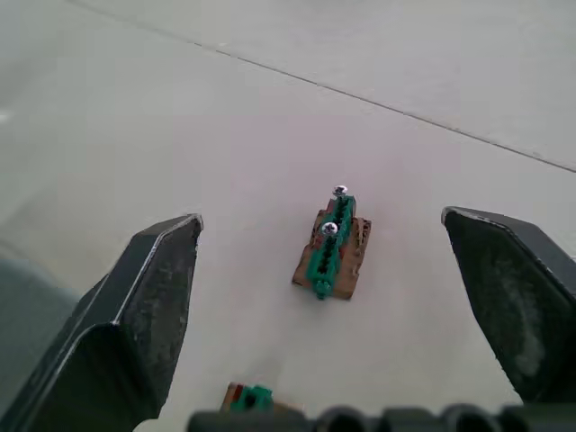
**Question:** I need the actual distance from pixel <346, 340> to the green strip located at <332, 249>, not the on-screen one. Reply in plain English.
**Answer:** Going straight from pixel <346, 340> to the green strip located at <332, 249> covers 3.7 cm.

**Question:** What's the range from the camera to pixel <519, 297>? Reply in plain English.
**Answer:** The range from the camera to pixel <519, 297> is 6.8 cm.

**Question:** distance from camera to pixel <148, 306>? Reply in plain English.
**Answer:** In camera coordinates, pixel <148, 306> has a depth of 6.6 cm.

**Question:** distance from camera to pixel <369, 95>? Reply in plain English.
**Answer:** From the viewpoint of this photo, pixel <369, 95> is 22.5 cm away.

**Question:** I need to know which of the green strip located at <332, 249> and pixel <542, 158> is farther from the camera. Reply in plain English.
**Answer:** Of the green strip located at <332, 249> and pixel <542, 158>, the one sitting further away is pixel <542, 158>.

**Question:** I want to know how far pixel <346, 340> is from the camera. Reply in plain English.
**Answer:** The depth of pixel <346, 340> is 14.1 cm.

**Question:** What depth would a depth sensor at the camera report for pixel <428, 110>? Reply in plain English.
**Answer:** From the lens, pixel <428, 110> is about 21.0 cm away.

**Question:** Depth of pixel <434, 106> from the viewer? Reply in plain English.
**Answer:** From the lens, pixel <434, 106> is about 21.1 cm away.

